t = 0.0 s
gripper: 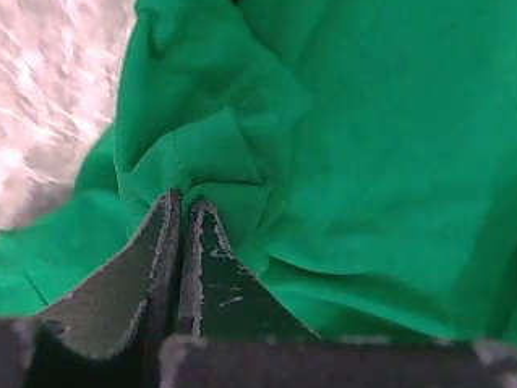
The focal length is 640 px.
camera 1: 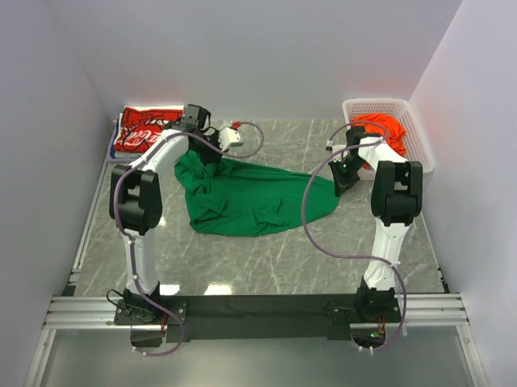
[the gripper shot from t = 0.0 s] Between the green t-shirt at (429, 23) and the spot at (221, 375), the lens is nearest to the spot at (221, 375).
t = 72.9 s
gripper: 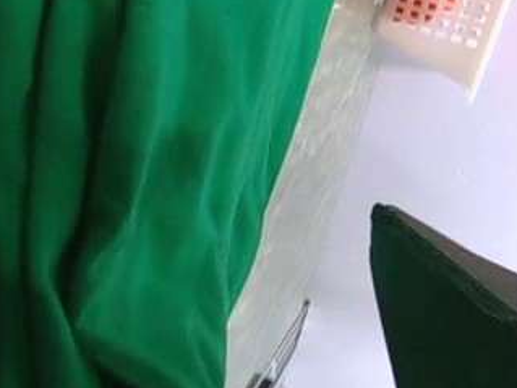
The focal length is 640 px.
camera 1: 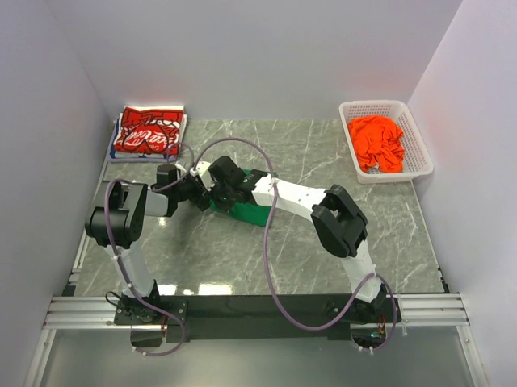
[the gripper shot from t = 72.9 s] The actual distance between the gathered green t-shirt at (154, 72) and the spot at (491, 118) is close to 0.737 m.
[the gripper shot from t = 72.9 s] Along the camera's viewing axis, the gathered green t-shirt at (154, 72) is 0.136 m out.
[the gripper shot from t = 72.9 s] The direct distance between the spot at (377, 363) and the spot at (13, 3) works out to 0.877 m.
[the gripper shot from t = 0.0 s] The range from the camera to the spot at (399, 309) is 0.232 m.
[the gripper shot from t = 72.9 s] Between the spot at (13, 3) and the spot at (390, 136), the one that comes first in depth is the spot at (13, 3).
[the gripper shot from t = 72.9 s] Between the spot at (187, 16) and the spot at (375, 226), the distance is 0.068 m.
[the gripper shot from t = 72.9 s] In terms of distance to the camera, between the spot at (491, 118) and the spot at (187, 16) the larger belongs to the spot at (491, 118).
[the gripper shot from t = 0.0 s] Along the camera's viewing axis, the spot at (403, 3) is 0.204 m out.
